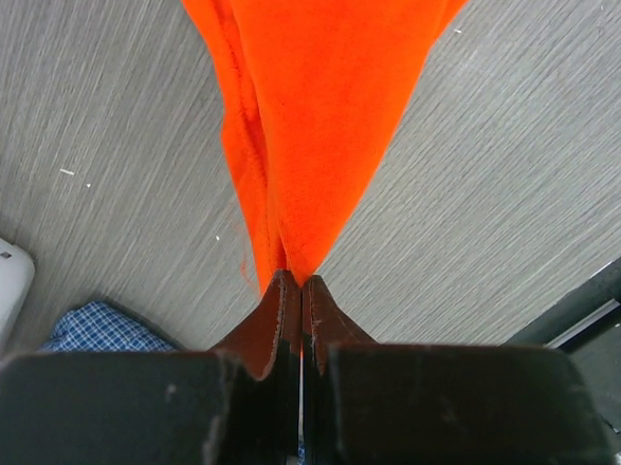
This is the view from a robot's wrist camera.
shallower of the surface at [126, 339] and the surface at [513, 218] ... The surface at [513, 218].
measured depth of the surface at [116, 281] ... 13.3 in.
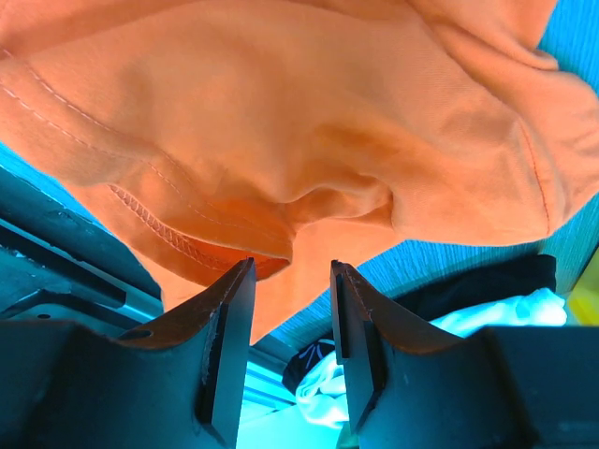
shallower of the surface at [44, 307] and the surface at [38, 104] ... The surface at [38, 104].
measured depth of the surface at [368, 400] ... 3.0 in.
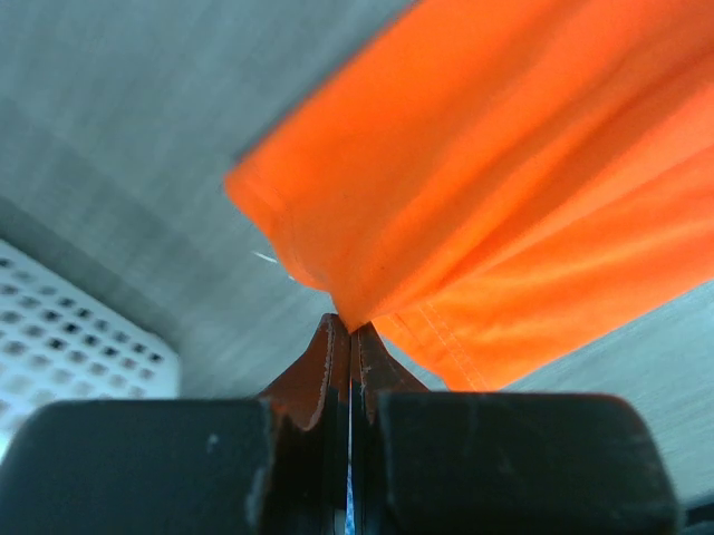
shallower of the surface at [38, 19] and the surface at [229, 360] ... The surface at [38, 19].
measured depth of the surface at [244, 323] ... 9.7 in.
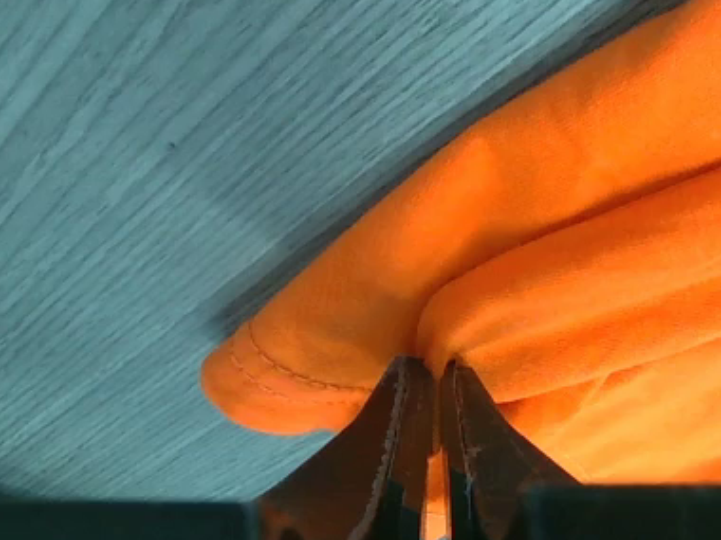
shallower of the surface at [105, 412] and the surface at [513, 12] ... The surface at [513, 12].
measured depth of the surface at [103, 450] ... 7.6 in.
